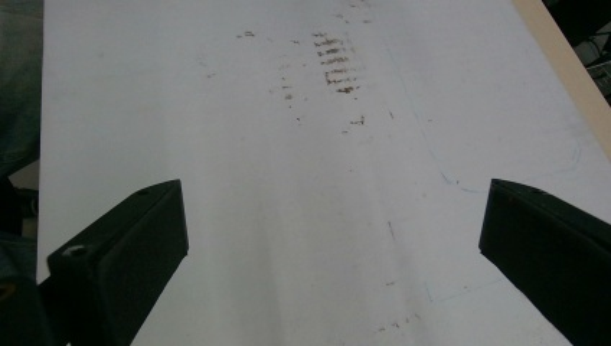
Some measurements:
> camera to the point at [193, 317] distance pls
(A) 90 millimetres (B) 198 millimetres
B
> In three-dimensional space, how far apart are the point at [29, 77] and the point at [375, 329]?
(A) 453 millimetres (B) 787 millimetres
A
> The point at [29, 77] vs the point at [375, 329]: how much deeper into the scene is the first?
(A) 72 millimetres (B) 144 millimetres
B
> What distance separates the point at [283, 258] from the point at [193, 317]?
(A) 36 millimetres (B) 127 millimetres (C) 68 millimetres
C
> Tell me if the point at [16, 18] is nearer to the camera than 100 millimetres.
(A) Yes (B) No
B
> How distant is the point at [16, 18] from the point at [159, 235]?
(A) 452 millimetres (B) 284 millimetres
A
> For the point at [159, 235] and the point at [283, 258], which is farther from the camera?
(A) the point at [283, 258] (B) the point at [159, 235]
A
